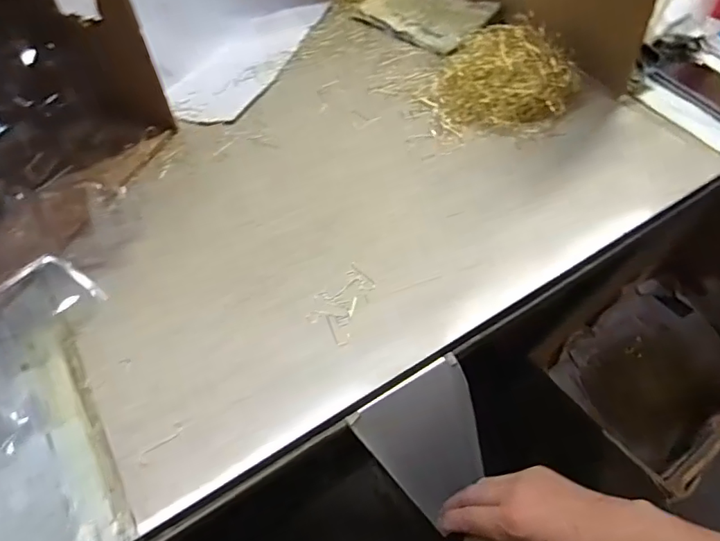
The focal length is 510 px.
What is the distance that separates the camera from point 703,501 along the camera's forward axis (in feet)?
3.752

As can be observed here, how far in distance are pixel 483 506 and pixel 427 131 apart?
17.97 inches

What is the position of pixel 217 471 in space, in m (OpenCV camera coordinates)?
(-0.120, 0.172, 0.436)

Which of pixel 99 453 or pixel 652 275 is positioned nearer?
pixel 99 453

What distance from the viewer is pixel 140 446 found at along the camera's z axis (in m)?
0.438

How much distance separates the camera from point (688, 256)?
114.4 centimetres

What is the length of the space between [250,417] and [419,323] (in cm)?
18.0

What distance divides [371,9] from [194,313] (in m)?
0.593

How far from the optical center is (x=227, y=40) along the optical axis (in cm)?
82.9

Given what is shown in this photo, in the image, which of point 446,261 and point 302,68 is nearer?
point 446,261

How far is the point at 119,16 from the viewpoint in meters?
0.577

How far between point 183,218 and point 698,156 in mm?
635

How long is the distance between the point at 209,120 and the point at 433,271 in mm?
386

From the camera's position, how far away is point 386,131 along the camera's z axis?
670mm

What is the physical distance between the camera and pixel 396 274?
531mm

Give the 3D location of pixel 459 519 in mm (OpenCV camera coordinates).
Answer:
(77, 193, 387)

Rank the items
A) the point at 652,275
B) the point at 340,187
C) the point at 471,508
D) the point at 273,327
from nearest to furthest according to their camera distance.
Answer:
1. the point at 471,508
2. the point at 273,327
3. the point at 340,187
4. the point at 652,275

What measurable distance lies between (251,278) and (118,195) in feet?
0.619

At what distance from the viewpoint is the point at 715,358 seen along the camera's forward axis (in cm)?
111.3

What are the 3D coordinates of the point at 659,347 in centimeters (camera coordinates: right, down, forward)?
(68.5, 17.8, 113.2)

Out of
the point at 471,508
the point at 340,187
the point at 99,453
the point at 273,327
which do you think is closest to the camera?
the point at 471,508

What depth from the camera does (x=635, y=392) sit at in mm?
1104

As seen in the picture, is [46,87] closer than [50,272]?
No
